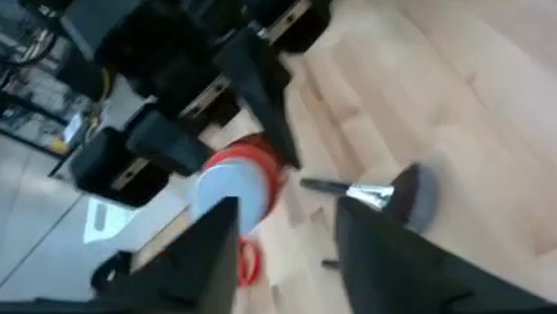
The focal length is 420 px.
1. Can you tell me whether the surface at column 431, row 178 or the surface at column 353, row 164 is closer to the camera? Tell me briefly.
It's the surface at column 431, row 178.
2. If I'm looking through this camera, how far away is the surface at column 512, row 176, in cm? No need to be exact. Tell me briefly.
31 cm or so.
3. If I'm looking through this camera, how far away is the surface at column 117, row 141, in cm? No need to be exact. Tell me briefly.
The depth is 25 cm.
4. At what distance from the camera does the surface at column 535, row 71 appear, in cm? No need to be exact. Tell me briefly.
Roughly 33 cm.
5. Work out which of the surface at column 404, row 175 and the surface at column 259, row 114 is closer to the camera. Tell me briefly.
The surface at column 259, row 114, it seems.
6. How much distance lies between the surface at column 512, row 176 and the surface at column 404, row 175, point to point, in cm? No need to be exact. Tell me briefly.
Best guess: 8 cm.
